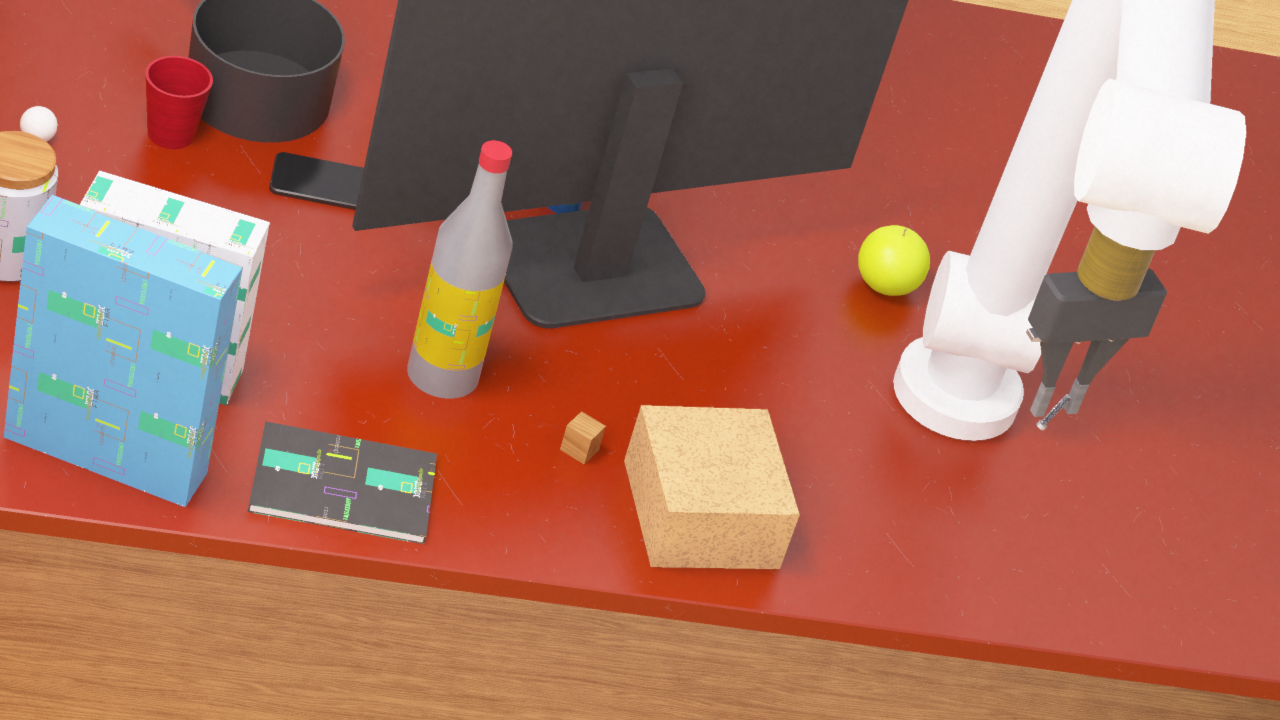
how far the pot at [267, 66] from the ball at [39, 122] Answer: Around 1.0 ft, point to point.
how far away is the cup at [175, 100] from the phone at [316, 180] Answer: Roughly 0.6 ft in a straight line.
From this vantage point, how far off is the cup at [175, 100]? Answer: 10.5 ft from the camera.
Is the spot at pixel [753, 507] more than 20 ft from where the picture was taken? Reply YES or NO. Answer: NO
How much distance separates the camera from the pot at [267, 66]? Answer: Its depth is about 11.1 ft.
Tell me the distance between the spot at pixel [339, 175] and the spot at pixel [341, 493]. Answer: I'd say 1.6 ft.
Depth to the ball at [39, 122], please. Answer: 10.4 ft.
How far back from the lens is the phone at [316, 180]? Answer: I'd estimate 10.7 ft.
